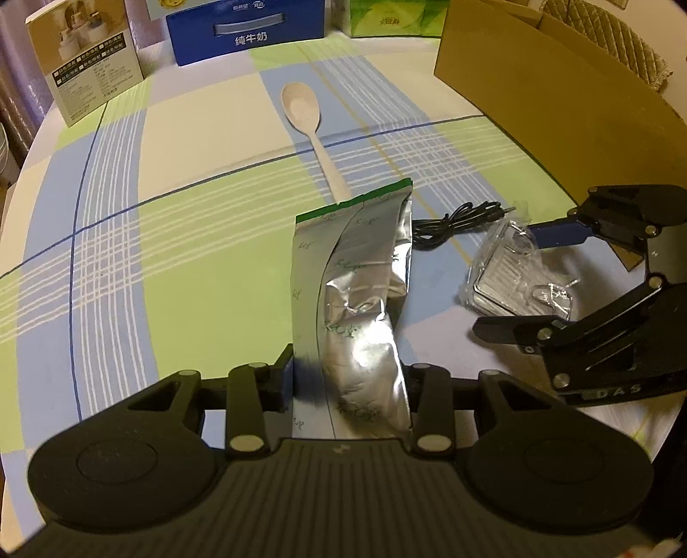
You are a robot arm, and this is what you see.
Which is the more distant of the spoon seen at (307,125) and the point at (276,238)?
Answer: spoon seen at (307,125)
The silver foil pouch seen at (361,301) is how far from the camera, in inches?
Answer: 4.3
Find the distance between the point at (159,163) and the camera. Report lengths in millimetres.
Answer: 251
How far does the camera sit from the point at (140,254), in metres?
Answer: 0.205
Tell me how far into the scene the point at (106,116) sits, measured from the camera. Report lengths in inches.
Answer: 11.5
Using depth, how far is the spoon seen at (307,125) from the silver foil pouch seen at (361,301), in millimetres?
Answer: 226
